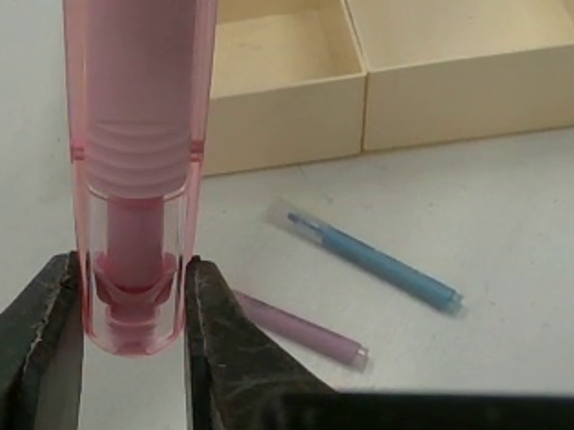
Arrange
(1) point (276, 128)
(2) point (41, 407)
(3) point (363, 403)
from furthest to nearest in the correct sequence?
(1) point (276, 128) → (2) point (41, 407) → (3) point (363, 403)

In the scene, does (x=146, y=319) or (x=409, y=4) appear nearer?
(x=146, y=319)

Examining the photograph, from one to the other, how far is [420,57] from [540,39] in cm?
8.0

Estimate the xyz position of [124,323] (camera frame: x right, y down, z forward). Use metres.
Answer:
(-0.032, 0.022, 0.140)

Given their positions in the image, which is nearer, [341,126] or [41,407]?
[41,407]

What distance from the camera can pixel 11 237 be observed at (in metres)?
0.435

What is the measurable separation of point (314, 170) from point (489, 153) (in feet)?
0.346

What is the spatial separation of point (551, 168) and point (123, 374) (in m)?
0.277

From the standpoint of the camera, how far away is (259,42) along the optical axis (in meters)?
0.523

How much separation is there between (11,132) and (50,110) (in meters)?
0.032

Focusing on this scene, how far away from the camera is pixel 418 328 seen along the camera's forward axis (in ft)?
1.294

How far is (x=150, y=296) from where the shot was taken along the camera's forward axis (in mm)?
139

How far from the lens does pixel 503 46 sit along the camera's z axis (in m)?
0.510

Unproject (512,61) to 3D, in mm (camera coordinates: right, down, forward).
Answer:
(121, -84, 413)

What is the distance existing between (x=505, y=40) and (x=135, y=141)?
1.442 ft

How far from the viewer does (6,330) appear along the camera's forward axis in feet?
0.319

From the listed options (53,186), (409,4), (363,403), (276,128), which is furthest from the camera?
(409,4)

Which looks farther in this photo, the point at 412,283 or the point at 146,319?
the point at 412,283

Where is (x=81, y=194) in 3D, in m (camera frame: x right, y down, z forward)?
(-0.039, -0.004, 0.131)

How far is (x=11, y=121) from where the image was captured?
49.4 centimetres

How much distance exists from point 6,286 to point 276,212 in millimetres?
170

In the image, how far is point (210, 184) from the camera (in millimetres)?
455

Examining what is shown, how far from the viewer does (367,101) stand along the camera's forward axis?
42.2 cm
